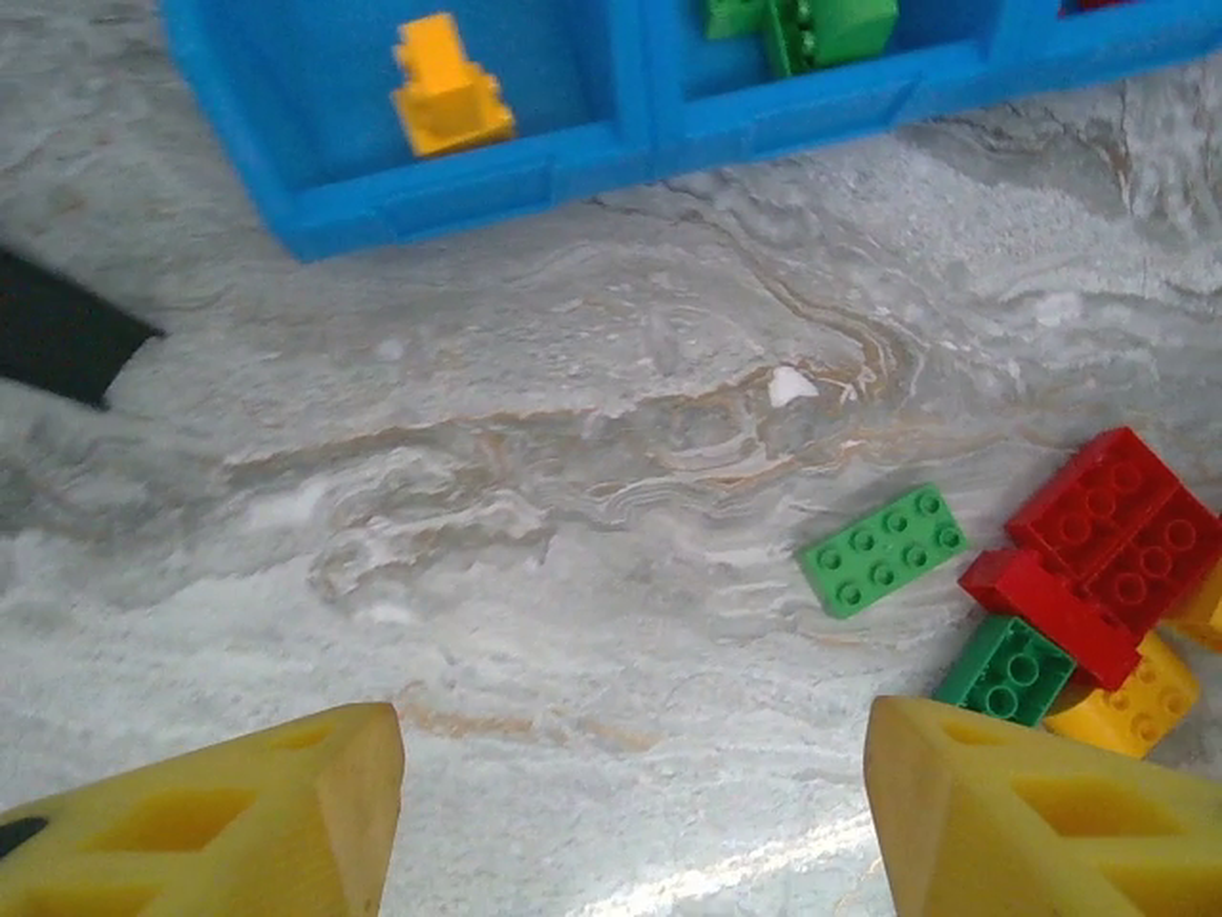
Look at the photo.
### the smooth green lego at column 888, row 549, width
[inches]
1.2 inches

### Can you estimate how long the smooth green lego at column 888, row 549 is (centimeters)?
6.5 centimeters

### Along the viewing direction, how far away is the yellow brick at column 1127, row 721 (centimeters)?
30.2 centimeters

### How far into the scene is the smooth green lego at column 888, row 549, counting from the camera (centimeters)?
30.8 centimeters

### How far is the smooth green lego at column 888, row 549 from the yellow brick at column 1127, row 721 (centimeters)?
11.9 centimeters

